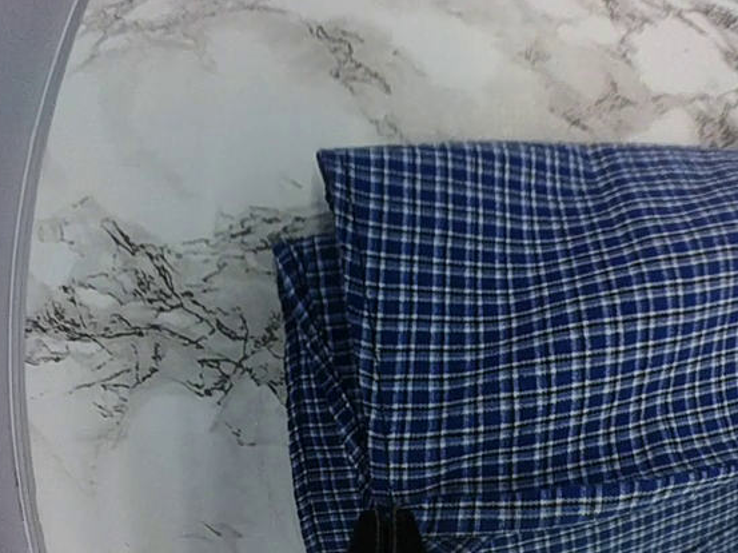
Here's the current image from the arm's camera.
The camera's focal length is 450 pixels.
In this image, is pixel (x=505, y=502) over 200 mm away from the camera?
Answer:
no
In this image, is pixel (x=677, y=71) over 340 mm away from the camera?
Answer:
no
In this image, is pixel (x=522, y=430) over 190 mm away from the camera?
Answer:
no
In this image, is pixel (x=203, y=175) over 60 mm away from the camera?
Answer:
yes
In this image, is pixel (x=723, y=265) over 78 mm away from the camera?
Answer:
yes
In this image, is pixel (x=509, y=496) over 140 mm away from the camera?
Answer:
no
